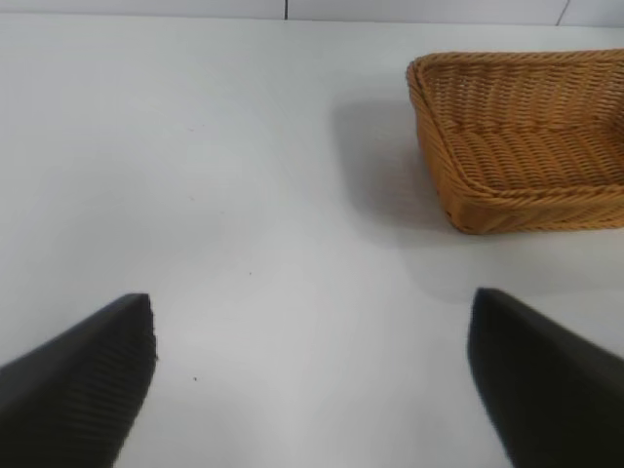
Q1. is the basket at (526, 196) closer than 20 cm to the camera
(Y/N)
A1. N

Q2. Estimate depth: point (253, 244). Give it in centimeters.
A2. 44.0 cm

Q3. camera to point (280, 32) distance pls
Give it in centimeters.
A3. 65.7 cm

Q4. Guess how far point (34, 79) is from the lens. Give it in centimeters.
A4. 55.8 cm

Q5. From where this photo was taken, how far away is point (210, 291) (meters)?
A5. 0.406 m

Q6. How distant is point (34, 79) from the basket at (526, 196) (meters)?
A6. 0.518 m

